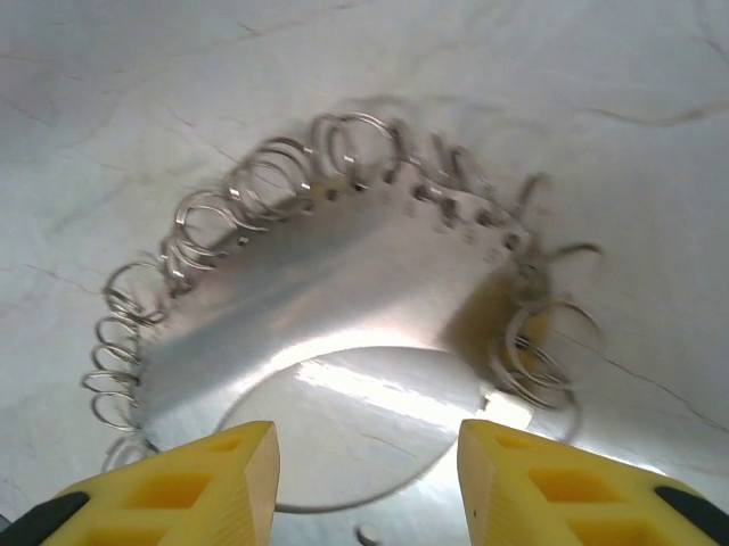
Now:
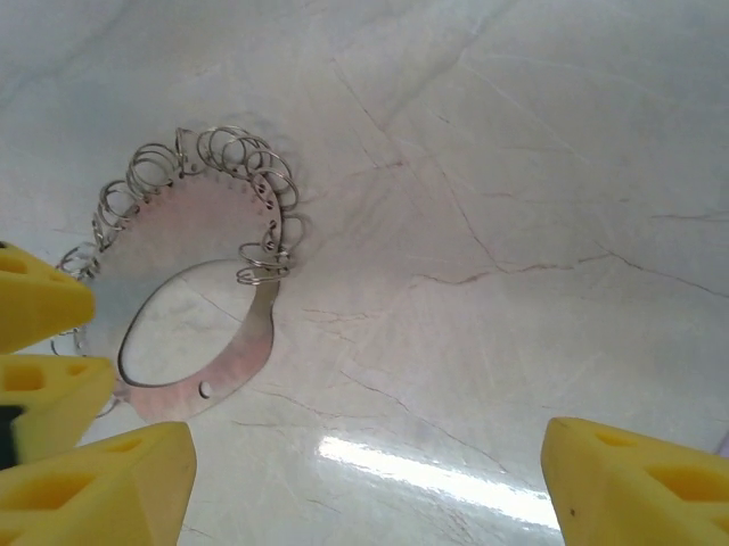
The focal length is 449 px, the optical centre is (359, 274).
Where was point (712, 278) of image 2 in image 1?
out of view
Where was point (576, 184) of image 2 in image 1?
out of view
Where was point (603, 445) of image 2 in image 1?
on the gripper
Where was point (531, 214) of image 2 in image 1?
out of view
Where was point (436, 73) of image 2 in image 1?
out of view
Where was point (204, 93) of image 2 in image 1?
out of view
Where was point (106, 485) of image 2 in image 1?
on the gripper
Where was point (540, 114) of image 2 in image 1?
out of view
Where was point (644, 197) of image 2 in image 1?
out of view
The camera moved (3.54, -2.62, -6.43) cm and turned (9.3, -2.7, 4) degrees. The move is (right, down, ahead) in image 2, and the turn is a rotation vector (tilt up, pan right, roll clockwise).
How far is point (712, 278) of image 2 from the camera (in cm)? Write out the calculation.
In image 1: out of view, so can't triangulate
Depth ≈ 13.1 cm
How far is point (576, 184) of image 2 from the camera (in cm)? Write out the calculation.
In image 1: out of view, so can't triangulate
Depth ≈ 14.8 cm
